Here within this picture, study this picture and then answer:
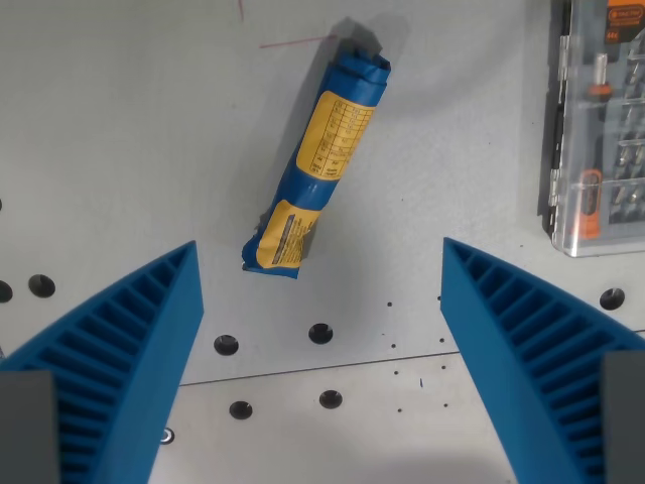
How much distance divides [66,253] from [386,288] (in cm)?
22.2

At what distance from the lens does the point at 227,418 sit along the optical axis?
483 millimetres

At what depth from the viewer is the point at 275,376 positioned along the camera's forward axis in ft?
1.53

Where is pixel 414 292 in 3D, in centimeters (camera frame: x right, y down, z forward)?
(6.4, 3.2, 43.9)

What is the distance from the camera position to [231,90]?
371mm

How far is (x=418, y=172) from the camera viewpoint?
1.308 feet

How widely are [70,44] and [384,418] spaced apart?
346 millimetres

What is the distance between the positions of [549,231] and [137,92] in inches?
11.10

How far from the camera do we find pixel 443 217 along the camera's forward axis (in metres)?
0.41

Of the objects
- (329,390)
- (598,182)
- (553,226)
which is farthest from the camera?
(329,390)

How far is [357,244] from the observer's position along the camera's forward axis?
420 millimetres

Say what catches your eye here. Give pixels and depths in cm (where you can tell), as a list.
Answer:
- blue bag (319, 161): 35.6 cm
- clear plastic screwdriver bit case (600, 122)

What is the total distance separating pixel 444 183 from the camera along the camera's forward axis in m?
0.40

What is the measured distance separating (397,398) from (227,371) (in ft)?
0.44

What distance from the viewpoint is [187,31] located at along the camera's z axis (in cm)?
35.6

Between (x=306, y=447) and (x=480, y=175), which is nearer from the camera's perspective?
(x=480, y=175)

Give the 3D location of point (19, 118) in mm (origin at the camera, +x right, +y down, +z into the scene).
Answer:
(-187, -79, 375)

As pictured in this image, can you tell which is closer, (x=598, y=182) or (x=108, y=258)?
(x=598, y=182)
